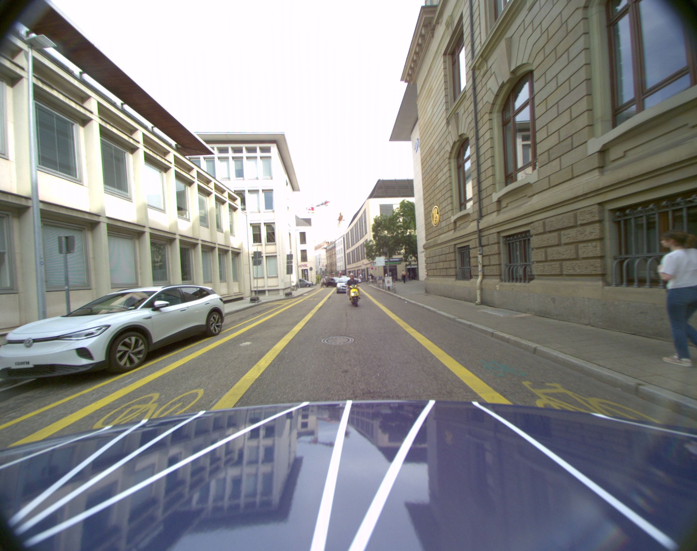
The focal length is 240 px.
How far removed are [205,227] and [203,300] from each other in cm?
1114

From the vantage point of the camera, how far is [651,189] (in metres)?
4.35

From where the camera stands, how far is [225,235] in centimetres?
1856

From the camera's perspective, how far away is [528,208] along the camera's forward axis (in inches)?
285

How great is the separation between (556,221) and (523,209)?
1289 mm

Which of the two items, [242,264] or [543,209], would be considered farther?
[242,264]

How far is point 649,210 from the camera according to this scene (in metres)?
4.65

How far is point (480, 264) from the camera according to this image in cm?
967

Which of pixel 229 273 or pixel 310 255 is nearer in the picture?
pixel 229 273

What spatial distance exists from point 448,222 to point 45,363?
14.1m

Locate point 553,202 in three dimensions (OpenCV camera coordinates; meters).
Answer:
(5.19, -1.92, 6.22)

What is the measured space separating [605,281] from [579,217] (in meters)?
1.54

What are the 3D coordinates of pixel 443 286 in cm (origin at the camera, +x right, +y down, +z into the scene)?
(523, 48, 1373)

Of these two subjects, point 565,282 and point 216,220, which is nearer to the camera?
point 565,282

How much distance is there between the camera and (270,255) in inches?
928

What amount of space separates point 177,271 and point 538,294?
1555cm

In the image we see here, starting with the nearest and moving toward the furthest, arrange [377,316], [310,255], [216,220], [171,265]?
[377,316] → [171,265] → [216,220] → [310,255]

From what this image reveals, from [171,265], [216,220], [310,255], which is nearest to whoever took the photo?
[171,265]

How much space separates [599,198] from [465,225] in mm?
6284

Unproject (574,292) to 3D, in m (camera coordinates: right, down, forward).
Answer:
(5.36, 0.33, 5.84)

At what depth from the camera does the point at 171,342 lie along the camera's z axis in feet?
18.8

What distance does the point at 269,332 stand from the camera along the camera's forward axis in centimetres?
800

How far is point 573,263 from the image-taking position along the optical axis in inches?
232
